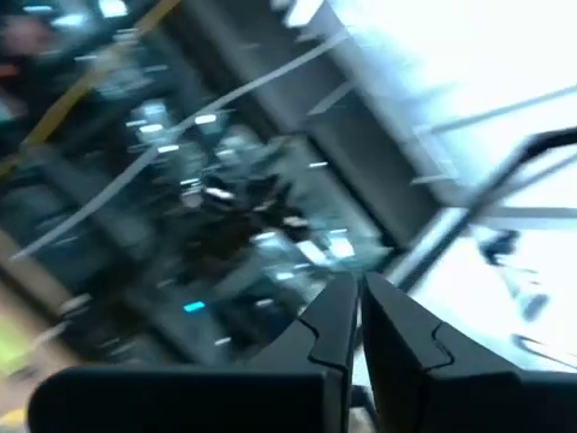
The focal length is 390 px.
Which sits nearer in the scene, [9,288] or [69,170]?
[9,288]

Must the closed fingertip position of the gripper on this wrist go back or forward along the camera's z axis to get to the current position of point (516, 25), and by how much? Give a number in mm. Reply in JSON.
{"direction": "forward", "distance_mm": 1881}

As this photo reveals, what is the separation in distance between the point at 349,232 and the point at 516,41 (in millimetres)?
1757

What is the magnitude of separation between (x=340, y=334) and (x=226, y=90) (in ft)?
10.29

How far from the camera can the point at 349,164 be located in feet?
10.43

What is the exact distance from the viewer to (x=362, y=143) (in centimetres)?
323.2

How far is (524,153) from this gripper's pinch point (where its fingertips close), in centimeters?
105.6

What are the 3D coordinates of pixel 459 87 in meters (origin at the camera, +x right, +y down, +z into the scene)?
(1.141, -0.860, 2.504)

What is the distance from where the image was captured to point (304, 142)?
3134mm

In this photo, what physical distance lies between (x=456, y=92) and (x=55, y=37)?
2670 millimetres

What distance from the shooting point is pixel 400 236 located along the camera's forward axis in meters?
3.24

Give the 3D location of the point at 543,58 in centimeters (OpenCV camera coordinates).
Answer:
(137.2, -85.1, 197.8)

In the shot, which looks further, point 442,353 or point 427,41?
point 427,41

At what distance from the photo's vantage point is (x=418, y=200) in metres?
3.34

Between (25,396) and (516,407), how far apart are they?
64.1cm

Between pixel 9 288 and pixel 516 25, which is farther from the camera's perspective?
pixel 516 25

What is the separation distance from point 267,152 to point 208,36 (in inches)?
37.74

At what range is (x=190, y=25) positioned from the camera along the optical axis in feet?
9.70

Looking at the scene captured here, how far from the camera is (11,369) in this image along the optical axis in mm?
542

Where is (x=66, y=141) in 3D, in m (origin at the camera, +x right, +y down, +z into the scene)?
(-1.427, -0.485, 2.626)

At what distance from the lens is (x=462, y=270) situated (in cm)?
260.4

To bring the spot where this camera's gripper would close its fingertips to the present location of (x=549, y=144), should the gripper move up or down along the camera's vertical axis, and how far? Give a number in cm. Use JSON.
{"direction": "up", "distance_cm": 19.7}

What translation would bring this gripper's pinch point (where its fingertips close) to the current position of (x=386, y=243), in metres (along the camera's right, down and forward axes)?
(0.819, 0.211, 3.151)

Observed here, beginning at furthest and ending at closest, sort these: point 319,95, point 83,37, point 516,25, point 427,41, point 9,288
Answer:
point 319,95 → point 83,37 → point 427,41 → point 516,25 → point 9,288

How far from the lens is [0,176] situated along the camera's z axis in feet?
8.15

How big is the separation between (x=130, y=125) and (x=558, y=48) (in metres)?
2.63

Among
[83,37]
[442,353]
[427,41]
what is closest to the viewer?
[442,353]
